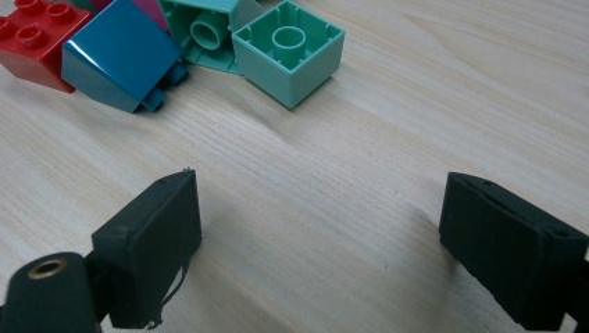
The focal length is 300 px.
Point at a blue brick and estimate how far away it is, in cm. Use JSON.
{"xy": [118, 63], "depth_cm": 11.2}
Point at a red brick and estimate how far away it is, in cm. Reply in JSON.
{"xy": [35, 32], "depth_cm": 12.3}
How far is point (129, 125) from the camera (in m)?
0.125
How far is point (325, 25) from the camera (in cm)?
12.1
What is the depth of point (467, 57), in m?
0.144
